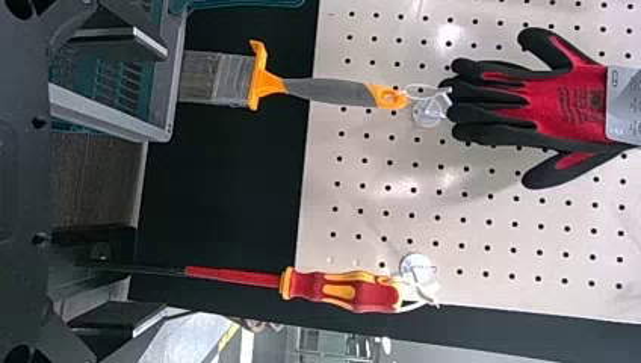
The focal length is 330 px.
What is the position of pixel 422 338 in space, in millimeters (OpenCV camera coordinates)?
(114, 186, 383)

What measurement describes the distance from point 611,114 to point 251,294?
0.41 meters

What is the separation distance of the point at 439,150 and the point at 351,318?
22.3 cm

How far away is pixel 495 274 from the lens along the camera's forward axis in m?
0.36

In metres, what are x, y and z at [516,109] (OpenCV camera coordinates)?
(0.181, -0.067, 0.309)

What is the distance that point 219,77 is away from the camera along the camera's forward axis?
337 mm

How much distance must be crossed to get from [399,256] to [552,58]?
25.2 cm

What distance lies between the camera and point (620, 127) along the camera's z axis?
277 millimetres

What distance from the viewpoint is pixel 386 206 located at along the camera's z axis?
14.67 inches

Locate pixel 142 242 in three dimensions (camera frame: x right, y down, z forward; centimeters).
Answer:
(-23.1, 7.9, 41.3)

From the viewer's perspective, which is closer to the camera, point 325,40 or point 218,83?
point 218,83

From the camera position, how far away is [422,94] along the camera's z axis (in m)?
0.37

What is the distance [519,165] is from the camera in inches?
14.62

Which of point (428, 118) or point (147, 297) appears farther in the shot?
point (147, 297)

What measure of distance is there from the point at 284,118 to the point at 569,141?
0.29m

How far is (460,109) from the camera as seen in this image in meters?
0.32

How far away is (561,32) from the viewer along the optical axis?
36.6cm

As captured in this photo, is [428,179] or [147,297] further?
[147,297]

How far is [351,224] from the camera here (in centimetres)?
37.3

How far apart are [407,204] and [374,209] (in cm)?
3.8

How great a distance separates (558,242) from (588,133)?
0.14m
